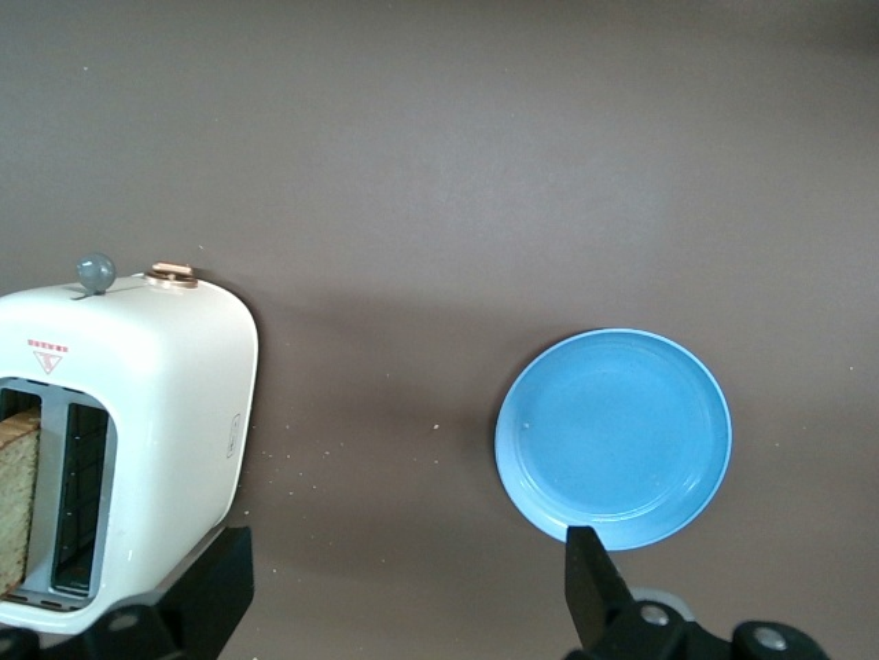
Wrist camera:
Q: Sharing only one half of the picture, right or left, which half would mostly leave out the round blue plate located at (614, 437)?
(A) right (B) left
A: (B)
Q: Moving sideways at a steady speed, the round blue plate located at (614, 437) would exit the picture slowest by heading which way, left or right?
(A) left (B) right
A: (A)
